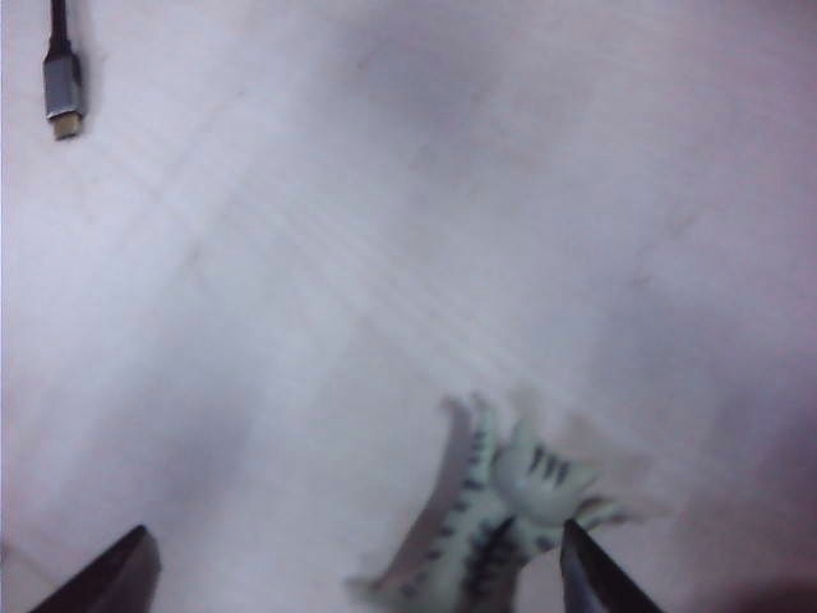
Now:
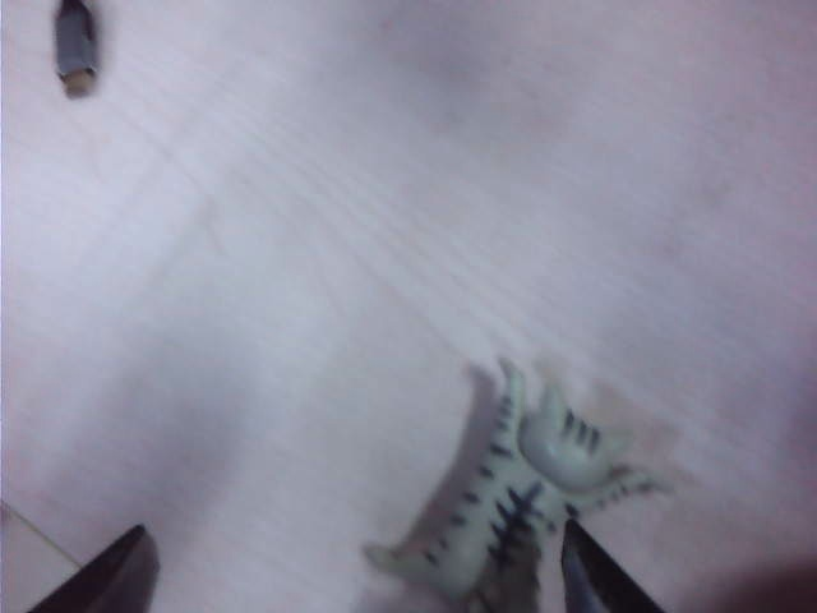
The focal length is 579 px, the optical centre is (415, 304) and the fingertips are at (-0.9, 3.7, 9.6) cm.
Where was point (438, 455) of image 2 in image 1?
[418, 488]
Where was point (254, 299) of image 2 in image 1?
[240, 335]
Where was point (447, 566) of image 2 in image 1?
[425, 598]
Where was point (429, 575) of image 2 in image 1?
[408, 606]
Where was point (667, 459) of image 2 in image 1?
[637, 490]
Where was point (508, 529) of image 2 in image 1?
[482, 562]
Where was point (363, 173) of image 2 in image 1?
[342, 212]
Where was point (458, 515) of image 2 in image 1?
[435, 548]
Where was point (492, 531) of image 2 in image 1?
[466, 564]
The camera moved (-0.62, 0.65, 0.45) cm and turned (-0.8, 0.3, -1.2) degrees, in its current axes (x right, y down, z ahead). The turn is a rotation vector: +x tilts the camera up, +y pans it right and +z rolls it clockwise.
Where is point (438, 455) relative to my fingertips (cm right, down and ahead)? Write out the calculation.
Same point in image 1: (418, 488)
Lens distortion: small
Without the rotation = (418, 488) rotated by (0.8, -0.3, 1.2) degrees = (411, 479)
Disparity in x = 411 - 438 = -27 px
Pixels from centre = 411 - 415 = -4 px
Depth = (focal length · move right - pixels from centre · move ahead) / disparity = (579 · (-0.62) - (-4) · 0.45) / (-27) = (-358.98 - (-1.8)) / (-27) = -357.18 / (-27) = 13.2 cm
Right of the camera = (x - centre x) · depth / focal length = (438 - 415) · 13.2 / 579 = 0.5 cm
Down from the camera = (y - centre y) · depth / focal length = (455 - 304) · 13.2 / 579 = 3.4 cm
Offset = (right, down, depth) - fingertips = (0.5, 3.4, 13.2) - (-0.9, 3.7, 9.6) = (1.4, -0.3, 3.6) cm
Is that point where the fingertips would close? no
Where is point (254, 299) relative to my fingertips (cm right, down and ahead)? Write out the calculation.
Same point in image 1: (240, 335)
Lens distortion: small
Without the rotation = (240, 335) rotated by (0.8, -0.3, 1.2) degrees = (236, 323)
Disparity in y = 323 - 299 = 24 px
Pixels from centre = 323 - 304 = 19 px
Depth = (focal length · move down - pixels from centre · move ahead) / disparity = (579 · 0.65 - 19 · 0.45) / 24 = (376.35 - 8.55) / 24 = 367.8 / 24 = 15.3 cm
Right of the camera = (x - centre x) · depth / focal length = (254 - 415) · 15.3 / 579 = -4.3 cm
Down from the camera = (y - centre y) · depth / focal length = (299 - 304) · 15.3 / 579 = -0.1 cm
Offset = (right, down, depth) - fingertips = (-4.3, -0.1, 15.3) - (-0.9, 3.7, 9.6) = (-3.4, -3.8, 5.7) cm
Is that point where the fingertips would close? no
